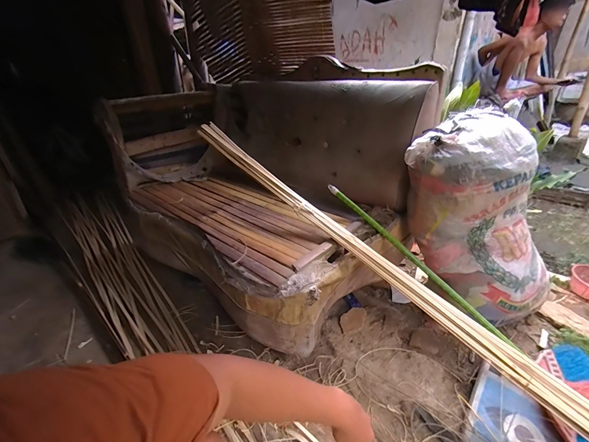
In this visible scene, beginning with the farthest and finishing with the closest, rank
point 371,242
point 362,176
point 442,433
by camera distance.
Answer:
point 362,176
point 371,242
point 442,433

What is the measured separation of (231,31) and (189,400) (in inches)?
66.76

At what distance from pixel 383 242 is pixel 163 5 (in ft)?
4.907

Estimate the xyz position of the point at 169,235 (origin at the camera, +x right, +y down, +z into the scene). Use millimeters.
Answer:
(-466, 54, 1061)

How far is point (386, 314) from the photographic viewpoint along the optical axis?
103.2 cm

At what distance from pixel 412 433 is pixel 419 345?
285mm

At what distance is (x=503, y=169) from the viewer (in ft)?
2.399

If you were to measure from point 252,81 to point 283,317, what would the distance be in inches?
47.89

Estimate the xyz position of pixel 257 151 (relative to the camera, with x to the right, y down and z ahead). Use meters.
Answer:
(-0.175, -0.327, 1.336)

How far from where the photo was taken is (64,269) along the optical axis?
48.34 inches

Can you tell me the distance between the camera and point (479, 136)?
0.727 metres

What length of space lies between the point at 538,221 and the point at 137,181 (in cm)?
256.5

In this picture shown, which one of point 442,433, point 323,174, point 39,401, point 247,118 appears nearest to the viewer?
point 39,401

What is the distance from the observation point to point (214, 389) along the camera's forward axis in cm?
30.3

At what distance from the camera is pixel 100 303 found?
1100 millimetres

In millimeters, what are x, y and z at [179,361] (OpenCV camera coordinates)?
(-125, 153, 309)

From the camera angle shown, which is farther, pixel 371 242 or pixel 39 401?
pixel 371 242

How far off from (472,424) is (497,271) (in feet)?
1.359

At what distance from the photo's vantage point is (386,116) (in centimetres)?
93.9

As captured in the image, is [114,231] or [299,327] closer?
[299,327]

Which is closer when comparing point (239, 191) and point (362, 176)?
point (362, 176)

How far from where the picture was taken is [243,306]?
2.579 ft

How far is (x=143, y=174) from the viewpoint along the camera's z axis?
1.252m
